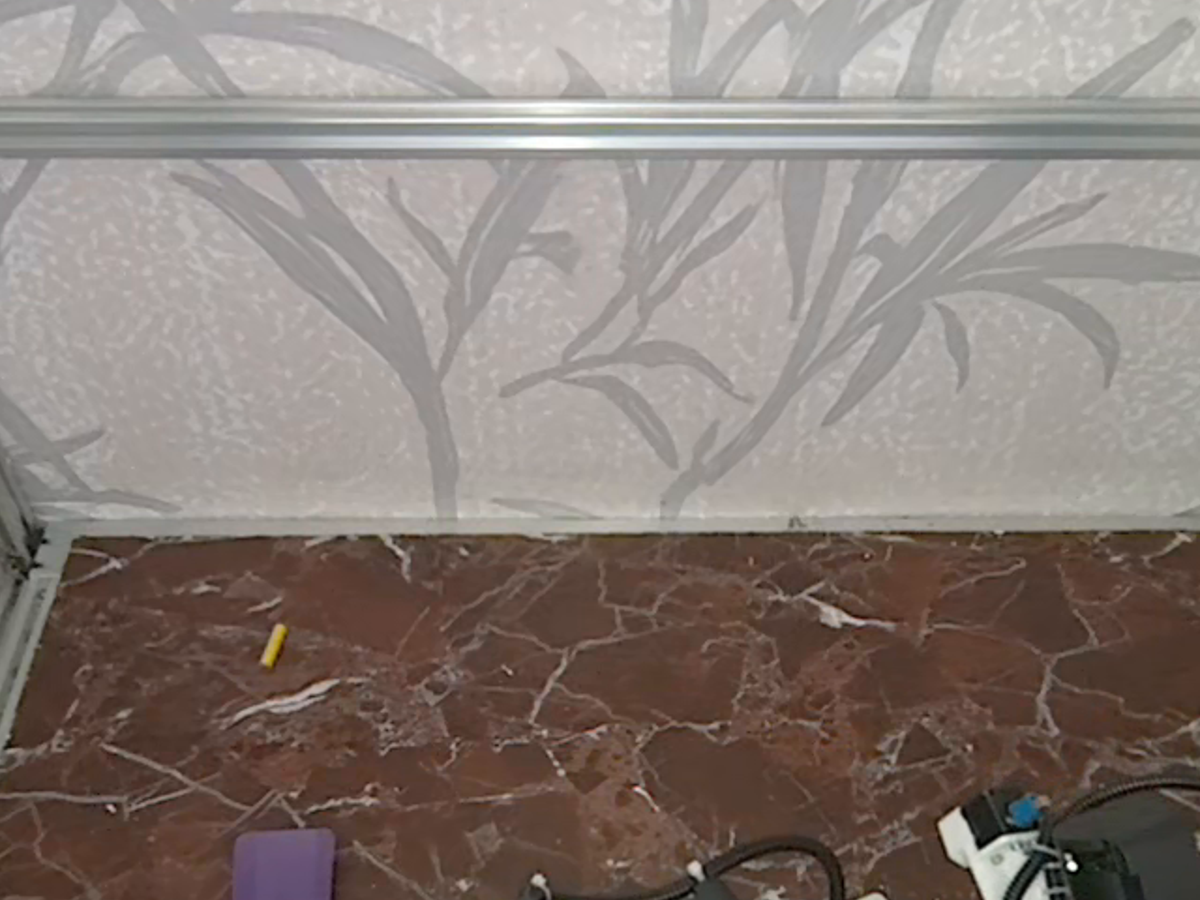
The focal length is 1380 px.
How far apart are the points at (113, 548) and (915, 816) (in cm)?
75.2
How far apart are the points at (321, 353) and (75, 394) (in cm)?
21.8
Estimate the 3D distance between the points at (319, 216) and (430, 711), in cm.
39.4
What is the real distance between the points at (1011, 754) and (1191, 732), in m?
0.151
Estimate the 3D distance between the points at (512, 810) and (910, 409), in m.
0.493
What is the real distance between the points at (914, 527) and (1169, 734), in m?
0.304
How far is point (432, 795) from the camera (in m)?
1.070
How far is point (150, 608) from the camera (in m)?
1.191
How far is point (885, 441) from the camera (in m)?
1.235
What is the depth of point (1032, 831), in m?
0.779
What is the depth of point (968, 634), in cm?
117.2
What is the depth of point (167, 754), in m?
1.103
